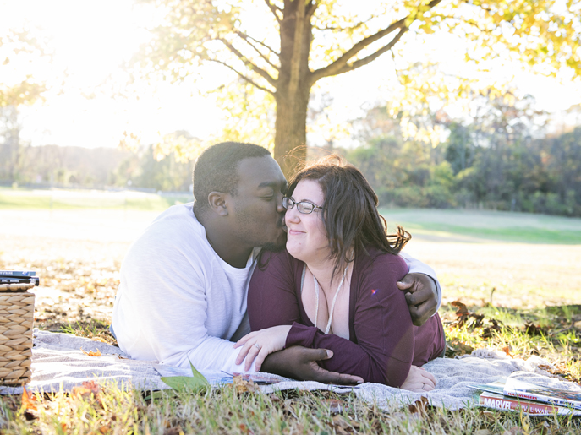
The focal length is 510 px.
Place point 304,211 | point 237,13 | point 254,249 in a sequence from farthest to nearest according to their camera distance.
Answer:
point 237,13 → point 254,249 → point 304,211

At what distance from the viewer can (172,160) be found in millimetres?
50339

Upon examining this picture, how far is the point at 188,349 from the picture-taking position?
111 inches

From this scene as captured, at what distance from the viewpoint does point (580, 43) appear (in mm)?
5875

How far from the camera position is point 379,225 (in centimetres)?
288

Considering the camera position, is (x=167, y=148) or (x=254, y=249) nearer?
(x=254, y=249)

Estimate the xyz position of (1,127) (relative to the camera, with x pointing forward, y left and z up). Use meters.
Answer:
(55.91, 31.79, 9.85)

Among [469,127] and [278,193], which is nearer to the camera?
[278,193]

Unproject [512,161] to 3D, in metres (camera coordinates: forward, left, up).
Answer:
(41.45, -18.01, 4.52)

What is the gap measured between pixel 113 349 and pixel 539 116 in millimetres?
52269

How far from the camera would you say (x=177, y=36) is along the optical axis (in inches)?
231

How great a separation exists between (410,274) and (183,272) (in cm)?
126

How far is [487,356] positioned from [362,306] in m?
1.59

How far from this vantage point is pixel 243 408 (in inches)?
85.2

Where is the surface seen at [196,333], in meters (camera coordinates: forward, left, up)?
(2.87, 0.53, -0.65)

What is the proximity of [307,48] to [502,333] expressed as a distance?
4185 mm

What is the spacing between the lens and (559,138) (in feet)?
137

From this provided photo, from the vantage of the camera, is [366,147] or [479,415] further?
[366,147]

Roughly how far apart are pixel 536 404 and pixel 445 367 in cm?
96

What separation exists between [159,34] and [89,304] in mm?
3152

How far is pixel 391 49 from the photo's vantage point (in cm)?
704

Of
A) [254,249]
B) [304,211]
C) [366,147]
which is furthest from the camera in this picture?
[366,147]

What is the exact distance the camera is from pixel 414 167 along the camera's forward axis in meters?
41.1
